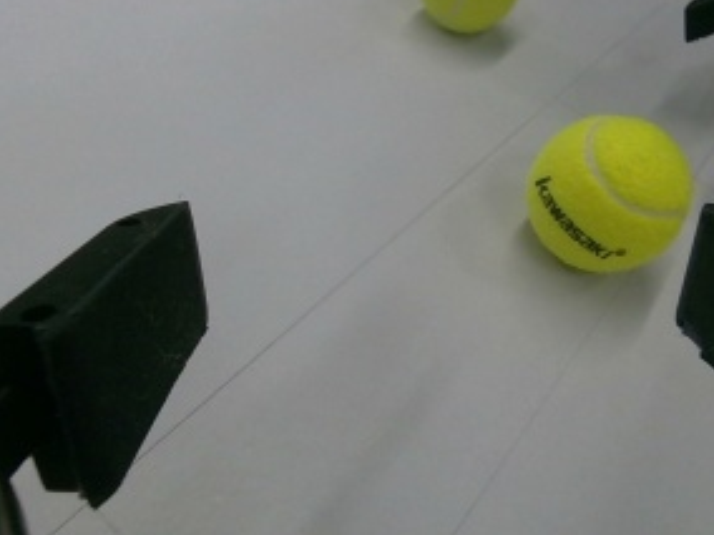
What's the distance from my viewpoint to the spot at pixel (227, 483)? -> About 176 mm
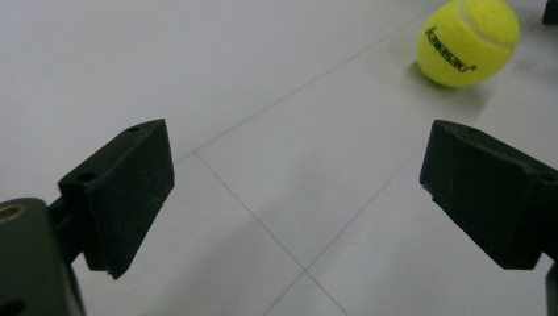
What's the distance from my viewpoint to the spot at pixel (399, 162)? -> About 187 mm
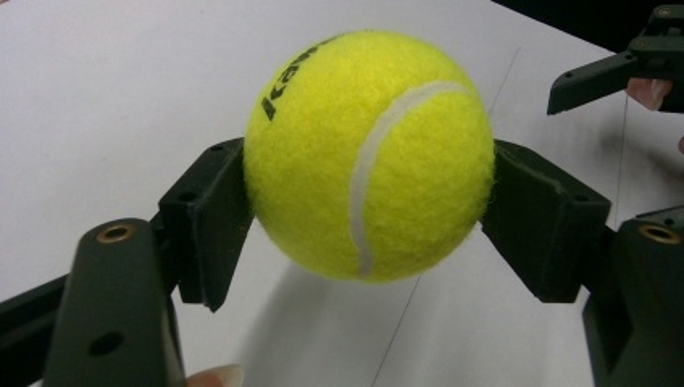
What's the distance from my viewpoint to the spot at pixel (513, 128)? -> About 241 mm
